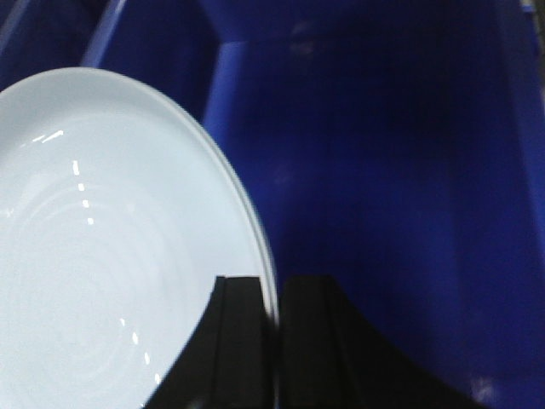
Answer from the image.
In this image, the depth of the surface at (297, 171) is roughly 45 cm.
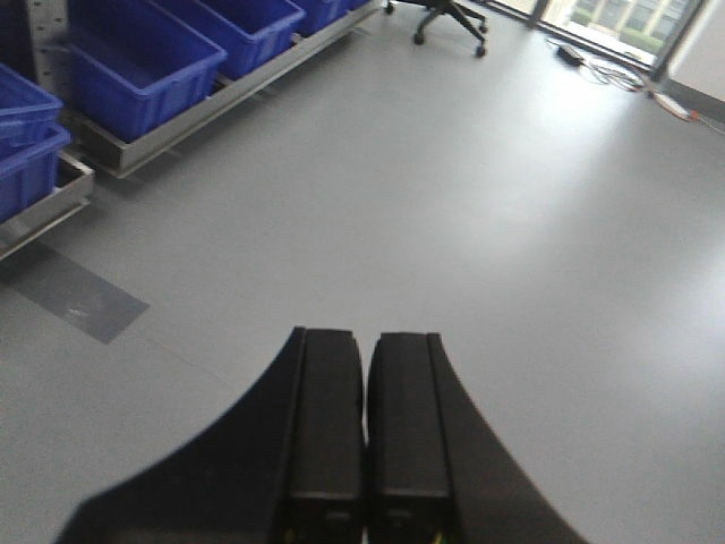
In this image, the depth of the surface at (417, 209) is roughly 186 cm.
